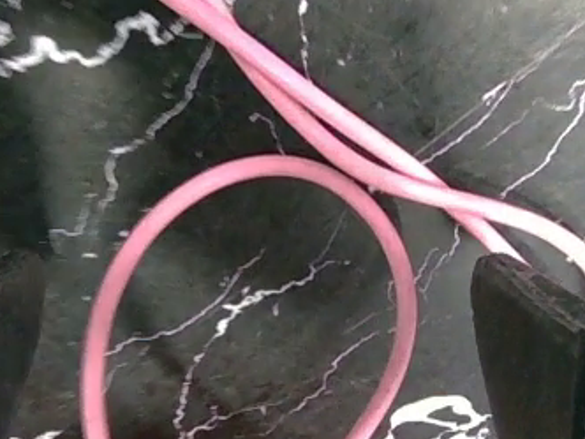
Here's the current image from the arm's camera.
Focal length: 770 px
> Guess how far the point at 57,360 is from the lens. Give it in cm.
17.4
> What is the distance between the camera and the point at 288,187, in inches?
6.0
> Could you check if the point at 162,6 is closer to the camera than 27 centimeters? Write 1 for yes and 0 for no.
1
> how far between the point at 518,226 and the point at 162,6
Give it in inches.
3.3
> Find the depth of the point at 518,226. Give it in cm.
15.7
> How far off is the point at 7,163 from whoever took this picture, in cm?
14.6
